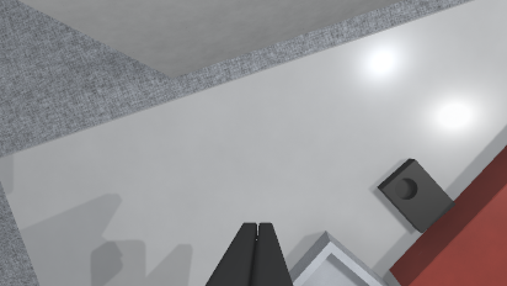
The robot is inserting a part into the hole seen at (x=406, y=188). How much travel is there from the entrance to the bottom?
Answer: approximately 0.9 cm
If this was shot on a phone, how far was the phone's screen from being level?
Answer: approximately 7 degrees
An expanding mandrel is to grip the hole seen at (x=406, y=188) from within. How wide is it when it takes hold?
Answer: approximately 2.3 cm
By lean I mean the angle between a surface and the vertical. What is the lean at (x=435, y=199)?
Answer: approximately 90 degrees
